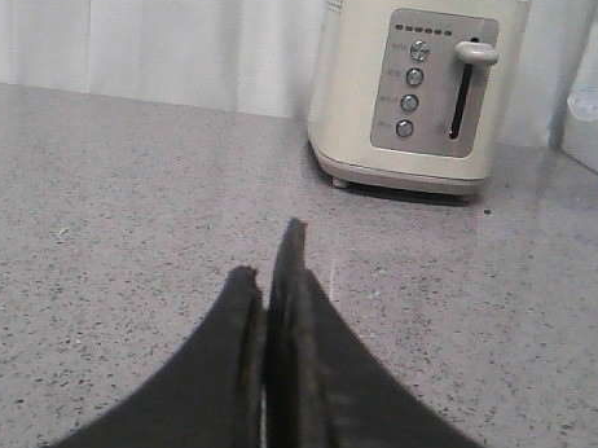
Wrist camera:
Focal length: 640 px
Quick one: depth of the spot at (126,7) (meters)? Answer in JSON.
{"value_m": 0.703}
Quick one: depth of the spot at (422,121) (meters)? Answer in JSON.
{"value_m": 0.496}
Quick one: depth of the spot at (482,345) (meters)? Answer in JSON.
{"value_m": 0.335}
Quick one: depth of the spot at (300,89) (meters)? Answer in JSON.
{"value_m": 0.754}
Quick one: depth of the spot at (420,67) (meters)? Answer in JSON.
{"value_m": 0.480}
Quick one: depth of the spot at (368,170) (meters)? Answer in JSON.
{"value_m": 0.511}
